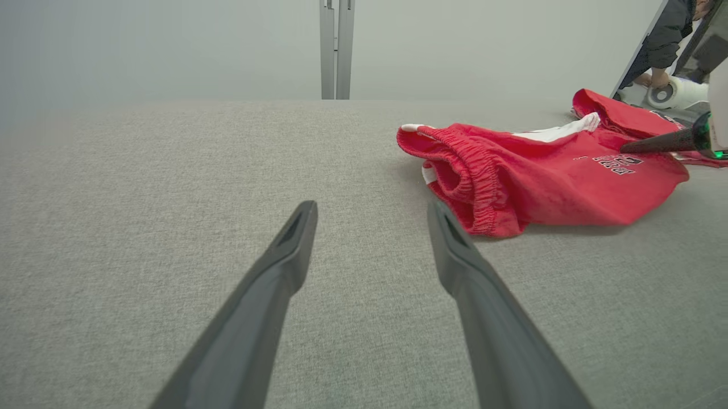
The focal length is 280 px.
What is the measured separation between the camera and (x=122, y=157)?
0.902ft

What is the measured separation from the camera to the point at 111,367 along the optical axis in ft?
0.468

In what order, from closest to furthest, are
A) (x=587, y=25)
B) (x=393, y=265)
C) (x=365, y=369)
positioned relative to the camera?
(x=365, y=369) → (x=393, y=265) → (x=587, y=25)

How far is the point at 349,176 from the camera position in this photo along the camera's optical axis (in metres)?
0.274

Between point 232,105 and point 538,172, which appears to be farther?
point 232,105

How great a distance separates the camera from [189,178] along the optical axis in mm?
254

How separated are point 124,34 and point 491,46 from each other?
2.957 feet

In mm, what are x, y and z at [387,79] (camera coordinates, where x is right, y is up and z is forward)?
(64, 318, 765)

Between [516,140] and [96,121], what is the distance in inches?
19.61

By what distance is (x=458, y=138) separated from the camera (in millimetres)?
245

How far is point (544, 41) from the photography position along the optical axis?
2.590 ft

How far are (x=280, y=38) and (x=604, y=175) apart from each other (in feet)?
2.220

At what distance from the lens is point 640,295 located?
21.1cm

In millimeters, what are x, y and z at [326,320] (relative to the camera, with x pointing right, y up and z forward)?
(-23, -79, 173)

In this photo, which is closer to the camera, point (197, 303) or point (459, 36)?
point (197, 303)

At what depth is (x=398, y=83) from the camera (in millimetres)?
779

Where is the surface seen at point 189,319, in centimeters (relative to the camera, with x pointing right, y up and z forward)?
(-10.6, -7.6, 16.5)

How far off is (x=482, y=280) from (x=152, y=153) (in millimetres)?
332

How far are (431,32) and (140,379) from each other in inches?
32.59

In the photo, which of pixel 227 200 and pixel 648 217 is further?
pixel 648 217

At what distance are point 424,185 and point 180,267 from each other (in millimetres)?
213

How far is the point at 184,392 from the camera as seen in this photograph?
0.047 meters

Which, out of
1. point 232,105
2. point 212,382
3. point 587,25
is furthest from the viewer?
point 587,25
